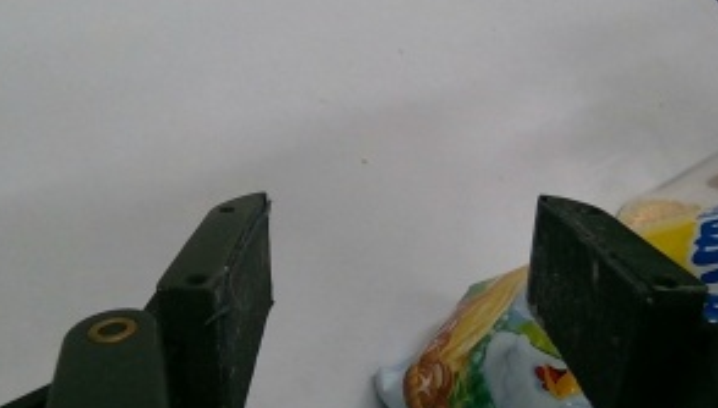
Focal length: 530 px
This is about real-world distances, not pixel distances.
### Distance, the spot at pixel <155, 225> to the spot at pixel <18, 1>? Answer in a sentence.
A straight line from the spot at pixel <155, 225> to the spot at pixel <18, 1> would be 11.1 cm long.

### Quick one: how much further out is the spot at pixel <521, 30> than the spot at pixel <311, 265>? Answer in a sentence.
The spot at pixel <521, 30> is farther from the camera than the spot at pixel <311, 265> by 15.1 cm.

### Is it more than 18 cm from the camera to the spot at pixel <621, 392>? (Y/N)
N.

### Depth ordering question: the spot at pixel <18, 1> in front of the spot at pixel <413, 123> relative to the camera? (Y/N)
Y.

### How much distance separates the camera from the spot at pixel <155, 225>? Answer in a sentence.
The spot at pixel <155, 225> appears at a camera distance of 19.4 cm.

